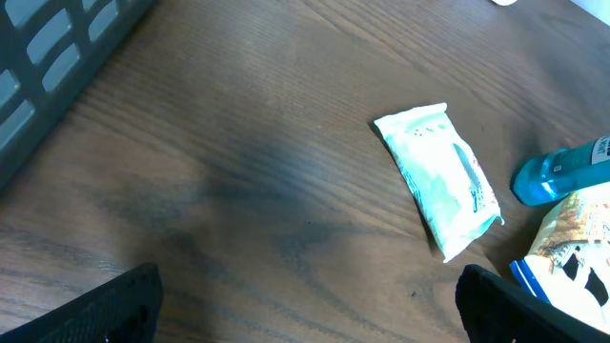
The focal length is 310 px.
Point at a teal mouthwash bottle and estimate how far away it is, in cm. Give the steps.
Location: (566, 171)
Edge pixels: (557, 150), (570, 191)
Span in the image = sqrt((570 - 557)^2 + (191 - 150)^2) = 43 px
Physical span: about 4.1 cm
Distance = focal length * physical span / span in the image = 310 * 4.1 / 43 = 29.6 cm
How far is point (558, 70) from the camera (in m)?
0.43
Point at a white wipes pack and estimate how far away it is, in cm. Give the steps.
Location: (435, 158)
Edge pixels: (410, 109), (474, 238)
Span in the image = sqrt((474 - 410)^2 + (238 - 109)^2) = 144 px
Physical span: about 11.5 cm
Distance = focal length * physical span / span in the image = 310 * 11.5 / 144 = 24.8 cm
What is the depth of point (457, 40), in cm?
36.3
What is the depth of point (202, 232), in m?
0.19
